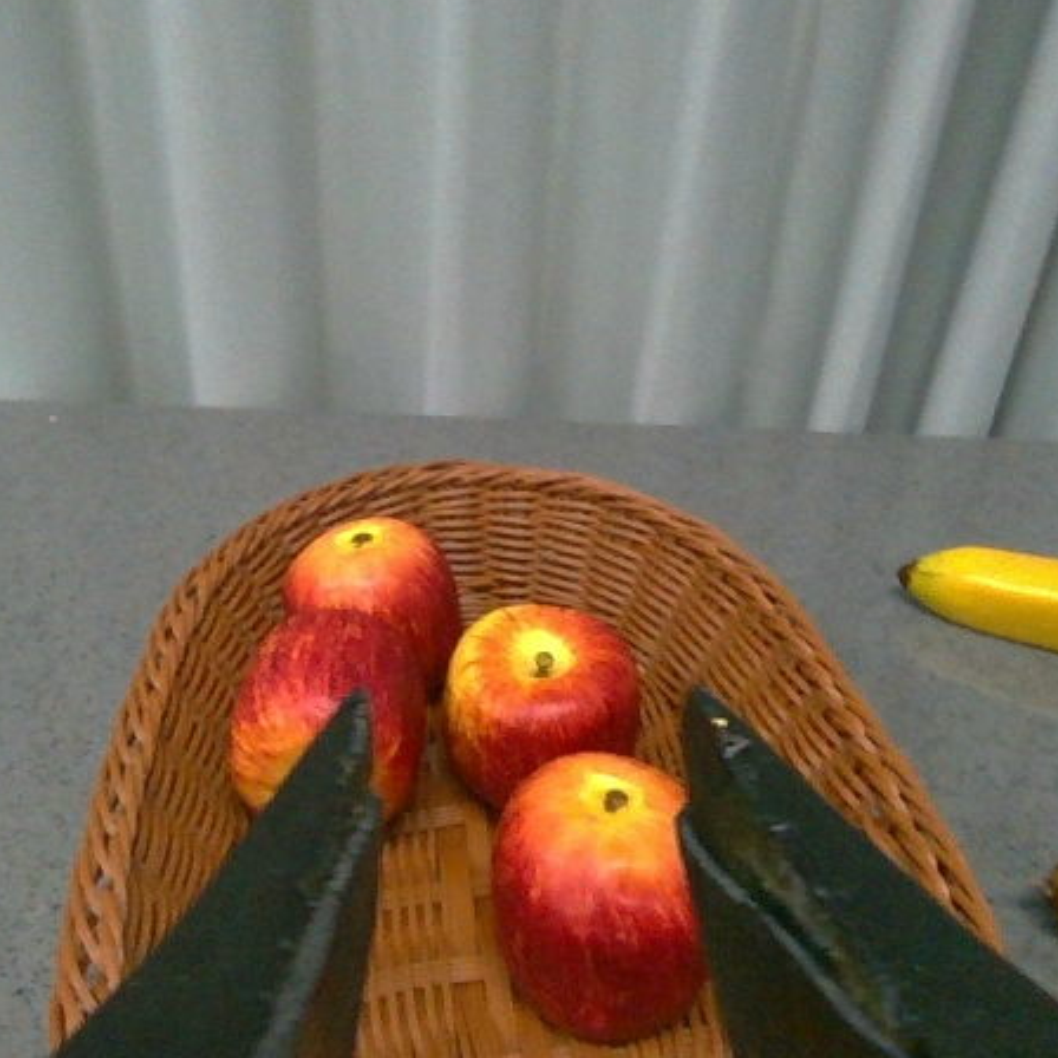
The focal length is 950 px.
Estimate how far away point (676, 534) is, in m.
0.401
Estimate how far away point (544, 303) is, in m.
0.640
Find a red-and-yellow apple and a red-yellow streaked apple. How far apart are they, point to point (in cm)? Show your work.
Red-and-yellow apple: at (539, 686), depth ≈ 30.9 cm
Red-yellow streaked apple: at (324, 655), depth ≈ 30.5 cm
Difference across the image ≈ 7.1 cm
Depth difference = 30.9 - 30.5 = 0.4 cm
Distance = sqrt(difference across the image^2 + depth difference^2) = sqrt(7.1^2 + 0.4^2) = 7.1 cm
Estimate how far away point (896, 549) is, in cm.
51.3
